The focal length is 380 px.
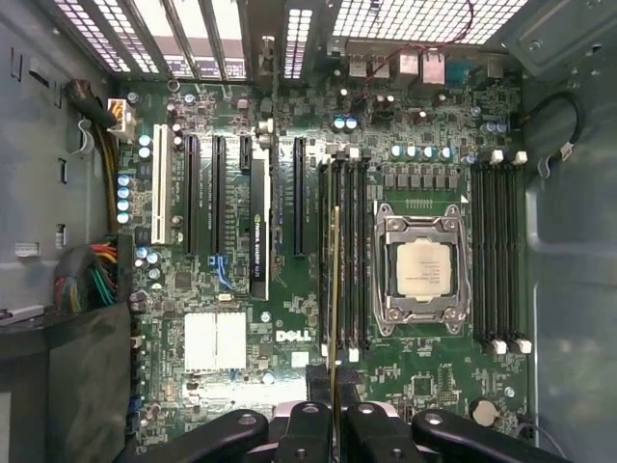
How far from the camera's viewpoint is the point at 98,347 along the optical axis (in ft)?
0.697

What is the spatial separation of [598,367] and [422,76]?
23.2 centimetres

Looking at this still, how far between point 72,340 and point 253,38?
7.69 inches

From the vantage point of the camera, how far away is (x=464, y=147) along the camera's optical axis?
309 mm

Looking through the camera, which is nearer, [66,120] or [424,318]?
[66,120]

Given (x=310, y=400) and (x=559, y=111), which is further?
(x=559, y=111)

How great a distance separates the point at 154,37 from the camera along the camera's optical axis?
232 mm

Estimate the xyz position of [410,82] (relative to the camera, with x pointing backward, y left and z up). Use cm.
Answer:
(-29.5, -7.9, 11.9)

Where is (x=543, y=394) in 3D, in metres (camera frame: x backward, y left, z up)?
(-0.297, -0.185, -0.124)

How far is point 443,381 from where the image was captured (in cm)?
30.2

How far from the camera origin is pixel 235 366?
11.01 inches

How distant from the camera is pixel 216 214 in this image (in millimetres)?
286

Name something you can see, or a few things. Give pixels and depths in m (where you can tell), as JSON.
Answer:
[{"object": "white-lettered motherboard", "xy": [423, 375], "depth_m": 0.301}, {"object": "ram", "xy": [335, 289]}]

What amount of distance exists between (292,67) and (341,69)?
0.156 feet

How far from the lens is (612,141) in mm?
238

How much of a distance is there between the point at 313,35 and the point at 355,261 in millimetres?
161

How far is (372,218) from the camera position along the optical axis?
301mm

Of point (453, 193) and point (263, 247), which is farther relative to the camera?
point (453, 193)
